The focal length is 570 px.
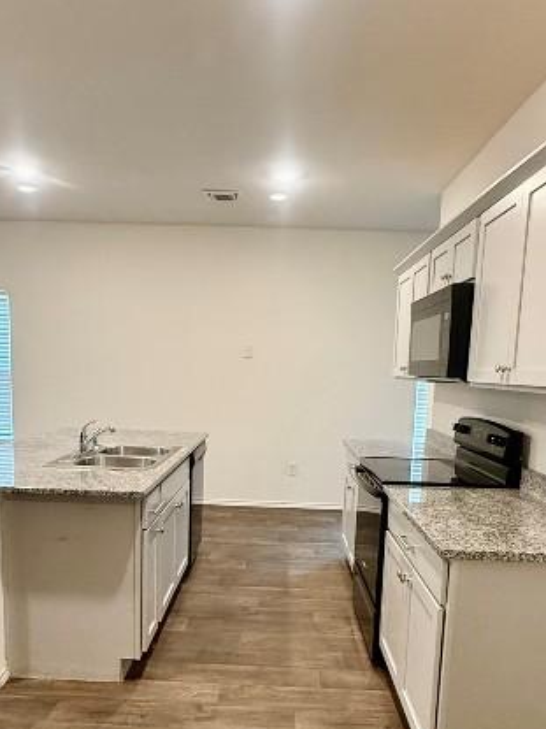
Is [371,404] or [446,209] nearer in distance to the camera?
[446,209]

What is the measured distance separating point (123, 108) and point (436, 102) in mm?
1593

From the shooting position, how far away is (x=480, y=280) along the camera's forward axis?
2.77 meters

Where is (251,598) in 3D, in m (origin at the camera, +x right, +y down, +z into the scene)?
(-0.14, 1.50, 3.47)

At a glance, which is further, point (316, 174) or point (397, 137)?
point (316, 174)

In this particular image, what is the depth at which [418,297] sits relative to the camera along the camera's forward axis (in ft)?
13.4

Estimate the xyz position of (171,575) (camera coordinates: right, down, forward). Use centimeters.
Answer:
(-59, 123, 316)

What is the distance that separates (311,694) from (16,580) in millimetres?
1455

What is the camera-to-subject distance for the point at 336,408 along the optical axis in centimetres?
581

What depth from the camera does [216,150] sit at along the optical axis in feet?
12.3

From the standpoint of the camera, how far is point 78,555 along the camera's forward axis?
2.50 m

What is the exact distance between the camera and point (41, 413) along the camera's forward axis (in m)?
5.84

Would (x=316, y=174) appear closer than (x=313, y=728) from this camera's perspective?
No

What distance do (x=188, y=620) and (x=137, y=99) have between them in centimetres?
279

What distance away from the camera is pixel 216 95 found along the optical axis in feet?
9.89

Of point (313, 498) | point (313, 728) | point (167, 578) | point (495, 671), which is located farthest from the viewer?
point (313, 498)

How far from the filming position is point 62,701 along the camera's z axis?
7.56ft

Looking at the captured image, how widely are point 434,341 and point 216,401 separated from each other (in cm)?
303

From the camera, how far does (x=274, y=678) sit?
254 cm

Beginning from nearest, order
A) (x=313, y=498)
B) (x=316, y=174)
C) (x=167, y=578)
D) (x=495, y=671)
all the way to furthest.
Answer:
(x=495, y=671) → (x=167, y=578) → (x=316, y=174) → (x=313, y=498)

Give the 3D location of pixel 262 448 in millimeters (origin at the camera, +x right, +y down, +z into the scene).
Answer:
(-111, 898, 5793)

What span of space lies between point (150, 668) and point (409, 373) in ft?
7.87

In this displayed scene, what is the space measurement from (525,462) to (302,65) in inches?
81.3
